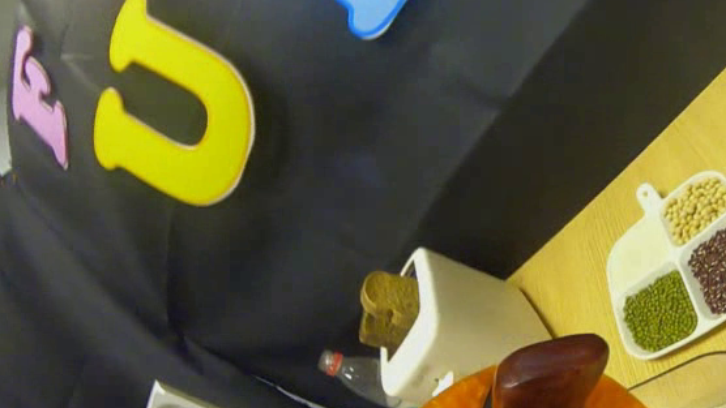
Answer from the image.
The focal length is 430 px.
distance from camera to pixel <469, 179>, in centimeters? 48.4 cm
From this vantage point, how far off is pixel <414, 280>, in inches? 17.6 in
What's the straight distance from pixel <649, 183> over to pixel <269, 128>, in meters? 0.465 m
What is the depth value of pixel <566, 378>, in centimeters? 8.1 cm
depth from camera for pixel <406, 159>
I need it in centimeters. 49.5 cm
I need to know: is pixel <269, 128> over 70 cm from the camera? no
